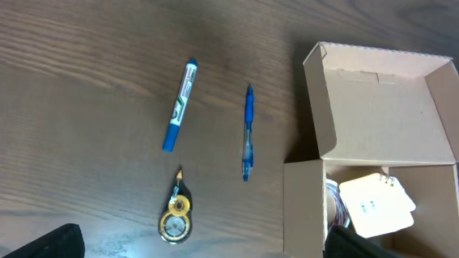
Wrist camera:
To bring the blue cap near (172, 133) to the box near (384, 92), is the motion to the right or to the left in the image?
Right
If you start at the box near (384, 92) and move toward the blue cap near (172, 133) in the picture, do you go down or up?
Down
